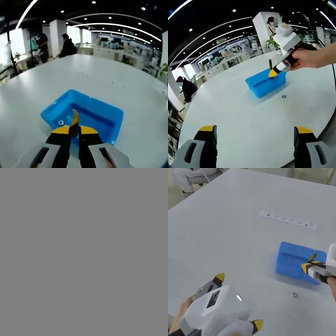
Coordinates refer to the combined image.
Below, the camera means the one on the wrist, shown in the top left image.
- Where along the depth axis is the surface at [43, 53], counting from the camera?
- about 1.85 m
- Where along the depth axis is the container near [98, 113], counting from the camera?
- about 0.20 m
- Where along the depth axis is the surface at [72, 26], counting from the camera?
- about 3.72 m
- Where along the depth axis is the surface at [114, 86], counting from the camera?
- about 0.35 m
- Where along the depth axis is the surface at [118, 60], counting from the camera?
- about 2.67 m
- Where along the depth axis is the surface at [94, 50], counting from the camera?
- about 2.35 m
- Checking: how far is the surface at [102, 30] from my camera right now?
- about 4.29 m
